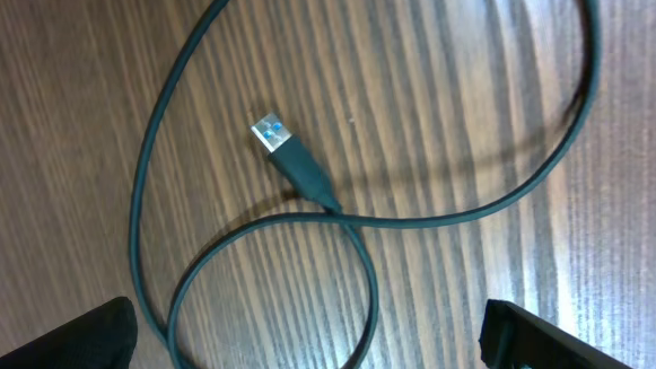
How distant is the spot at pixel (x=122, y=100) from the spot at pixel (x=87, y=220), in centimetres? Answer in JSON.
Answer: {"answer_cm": 5.8}
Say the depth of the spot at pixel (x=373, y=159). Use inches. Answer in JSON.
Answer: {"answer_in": 6.2}
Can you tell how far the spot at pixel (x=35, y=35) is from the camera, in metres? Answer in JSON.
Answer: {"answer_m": 0.146}
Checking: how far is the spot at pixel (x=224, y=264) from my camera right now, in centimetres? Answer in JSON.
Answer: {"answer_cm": 16.7}
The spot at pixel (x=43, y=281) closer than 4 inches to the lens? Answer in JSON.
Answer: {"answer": false}
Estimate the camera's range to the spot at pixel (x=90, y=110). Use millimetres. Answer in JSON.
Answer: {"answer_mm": 152}
